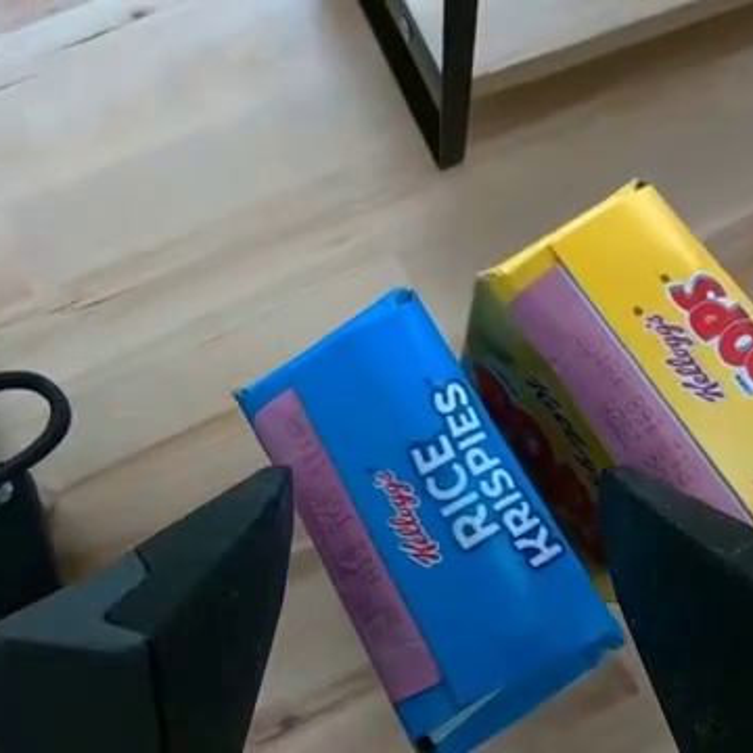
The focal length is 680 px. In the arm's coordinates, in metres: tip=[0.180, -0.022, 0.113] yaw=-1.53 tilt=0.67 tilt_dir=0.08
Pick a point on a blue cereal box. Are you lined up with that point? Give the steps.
Blue cereal box: at (429, 521)
Spot straight below the gripper: (452, 509)
Gap right in the image ≈ -0.004 m
Gap up in the image ≈ -0.003 m
Image right, in the arm's axes = (cos(yaw), sin(yaw)) = (cos(-1.53), sin(-1.53)) = (0.041, -0.999)
Image up, in the arm's axes = (-sin(yaw), cos(yaw)) = (0.999, 0.041)
Move = gap right * image right + gap up * image up = -0.004 * (0.041, -0.999) + (-0.003) * (0.999, 0.041) = (-0.003, 0.004) m
New position = tip + move = (0.180, -0.022) + (-0.003, 0.004) = (0.177, -0.018) m
Length of the move = sqrt((-0.003)^2 + 0.004^2) = 0.005 m
Lined up (within 0.02 m)? 0.005 < 0.02, so yes
